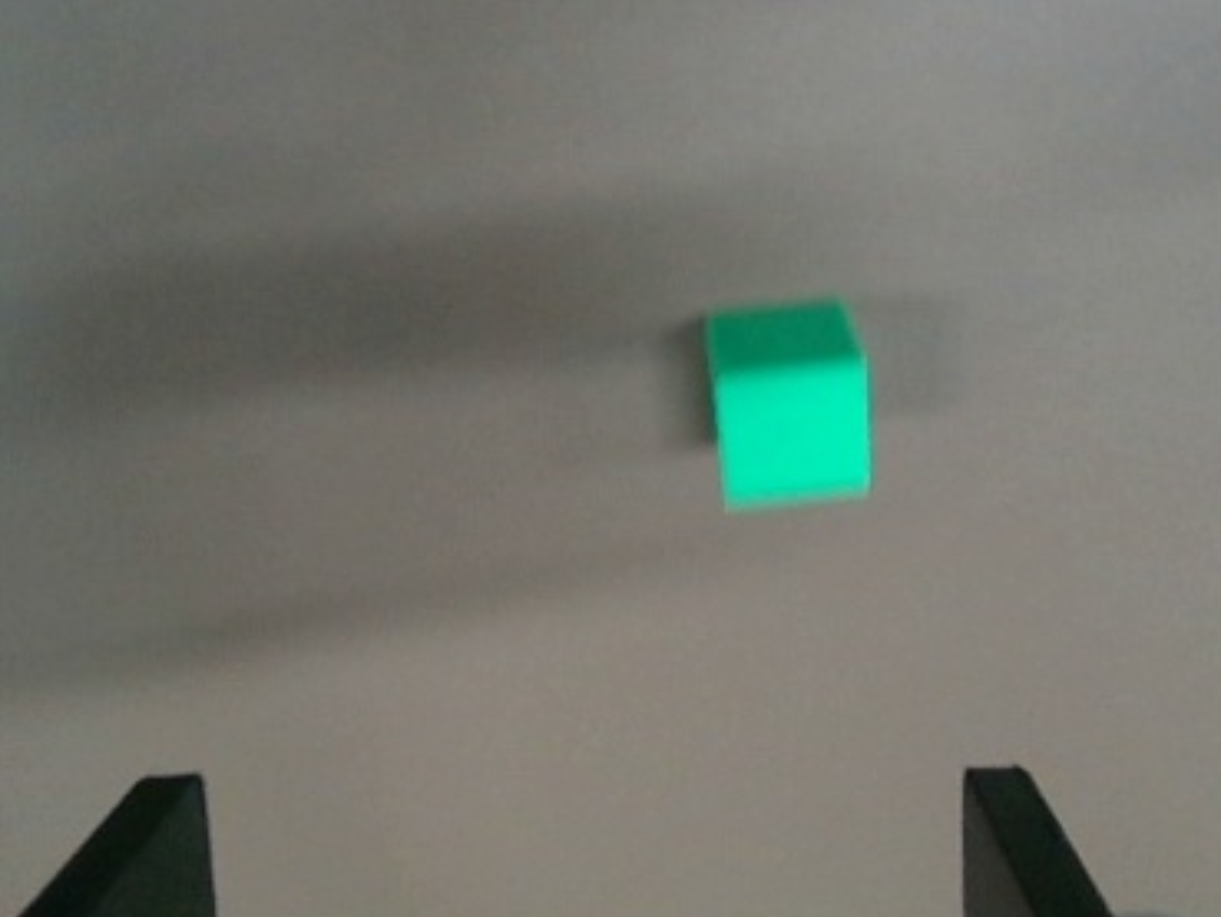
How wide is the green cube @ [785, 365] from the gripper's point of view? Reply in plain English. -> About 3.6 cm, judging by the image.
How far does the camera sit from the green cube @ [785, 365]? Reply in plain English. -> About 30.3 cm.
